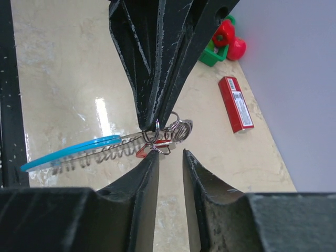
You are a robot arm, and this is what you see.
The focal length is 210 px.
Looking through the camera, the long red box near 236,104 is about 64.2 centimeters away.
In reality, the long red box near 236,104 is 6.4 centimeters wide.
